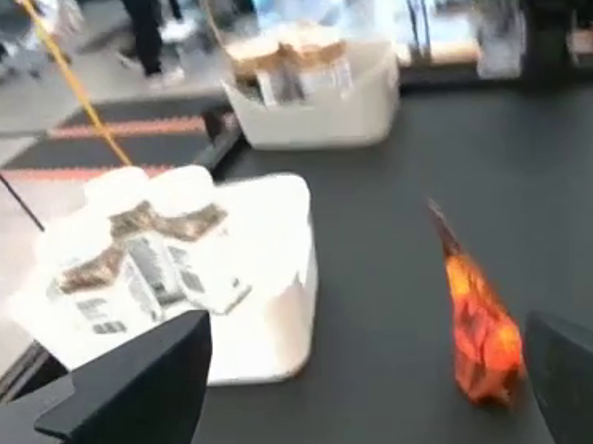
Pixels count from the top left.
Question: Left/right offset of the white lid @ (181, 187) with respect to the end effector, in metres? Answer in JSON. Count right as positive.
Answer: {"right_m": -0.11}

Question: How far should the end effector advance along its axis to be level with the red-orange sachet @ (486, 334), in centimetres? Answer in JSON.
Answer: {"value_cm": 15}

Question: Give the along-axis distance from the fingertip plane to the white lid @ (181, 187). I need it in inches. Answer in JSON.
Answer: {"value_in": 10}

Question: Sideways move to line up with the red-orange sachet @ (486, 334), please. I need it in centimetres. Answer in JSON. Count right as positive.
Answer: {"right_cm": 8}

